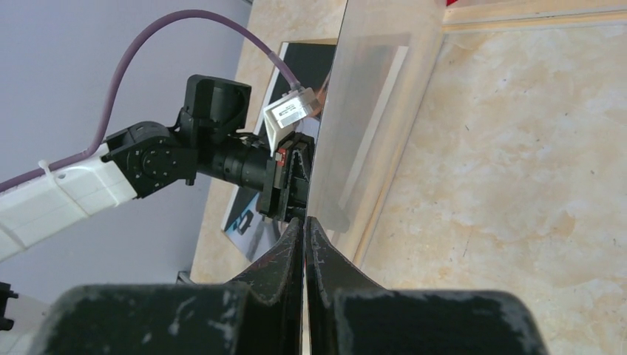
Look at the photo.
What depth would a depth sensor at the camera report for the spot at x=521, y=74? Measure in inches. Format: JSON
Answer:
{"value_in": 12.0}
Taking depth into account, what's the distance between the spot at x=15, y=294 and the spot at x=177, y=169? Measure in inches. Format: JSON
Answer:
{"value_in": 9.3}
The spot at x=219, y=281 is how far from the camera? Measure in inches. Format: JSON
Answer:
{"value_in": 25.4}
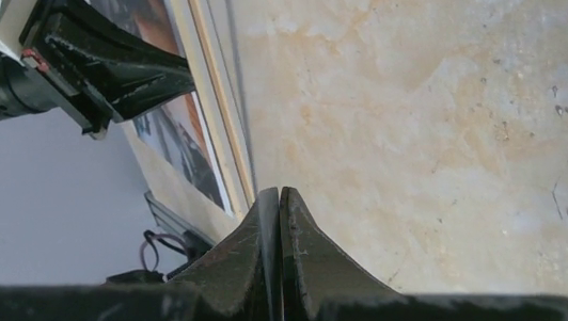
What depth would a depth sensor at the camera report for the spot at x=280, y=1? Measure in inches. Format: JSON
Answer:
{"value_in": 10.1}
Taking depth into account, what's the distance between the spot at x=567, y=113 and the spot at x=316, y=194? Measure in inches. Format: JSON
Answer:
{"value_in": 7.6}
The spot at x=338, y=143 is how far from the camera? Measure in inches. Format: JSON
Answer:
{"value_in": 10.8}
